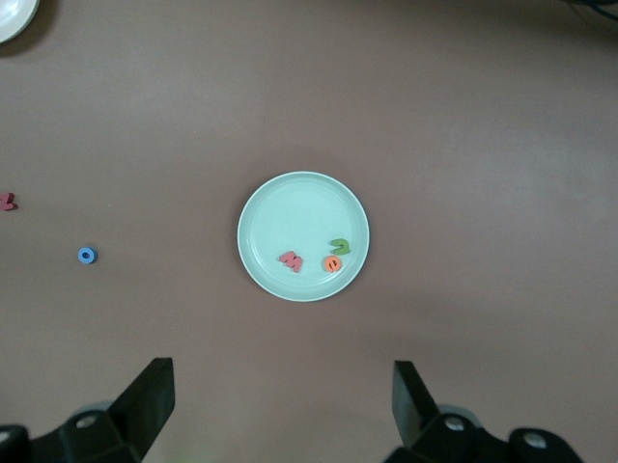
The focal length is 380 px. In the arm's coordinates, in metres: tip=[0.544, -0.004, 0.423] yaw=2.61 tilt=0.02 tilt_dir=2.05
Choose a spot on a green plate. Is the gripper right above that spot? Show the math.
Green plate: pixel (290, 207)
Going straight down, the gripper lands at: (297, 237)
Offset right in the picture ≈ -0.010 m
Offset up in the picture ≈ 0.046 m
Picture right, in the arm's axes = (cos(yaw), sin(yaw)) = (cos(2.61), sin(2.61)) = (-0.862, 0.507)
Picture up, in the arm's axes = (-sin(yaw), cos(yaw)) = (-0.507, -0.862)
Move = offset right × picture right + offset up × picture up = -0.010 × (-0.862, 0.507) + 0.046 × (-0.507, -0.862) = (-0.015, -0.045) m
New position = tip + move = (0.544, -0.004) + (-0.015, -0.045) = (0.529, -0.049) m
Length of the move = √((-0.015)² + (-0.045)²) = 0.047 m
Lined up (within 0.02 m)? 0.047 ≥ 0.02, so no
